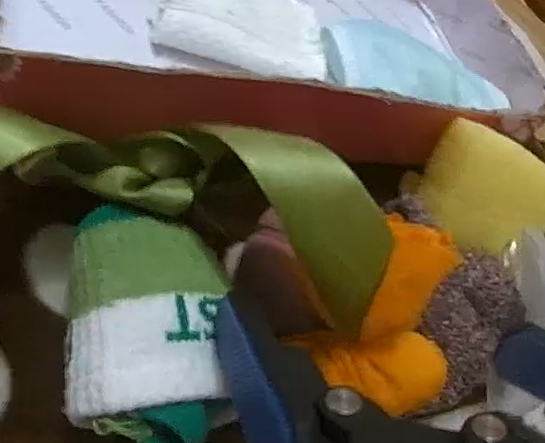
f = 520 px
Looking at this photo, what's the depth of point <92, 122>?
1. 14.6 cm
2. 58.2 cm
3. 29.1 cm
1.
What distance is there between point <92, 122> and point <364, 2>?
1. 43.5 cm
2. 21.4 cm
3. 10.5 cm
2.
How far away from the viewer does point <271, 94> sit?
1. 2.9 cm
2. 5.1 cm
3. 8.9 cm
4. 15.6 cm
4.
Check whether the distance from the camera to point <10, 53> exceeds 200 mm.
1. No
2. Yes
1.
